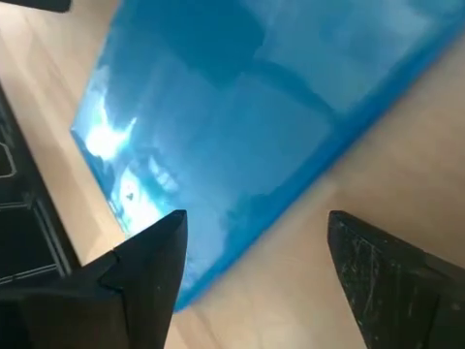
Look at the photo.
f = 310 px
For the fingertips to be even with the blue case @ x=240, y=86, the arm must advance 3.4 cm.
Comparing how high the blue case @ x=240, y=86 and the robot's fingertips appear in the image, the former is higher.
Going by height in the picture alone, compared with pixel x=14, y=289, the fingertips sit higher.
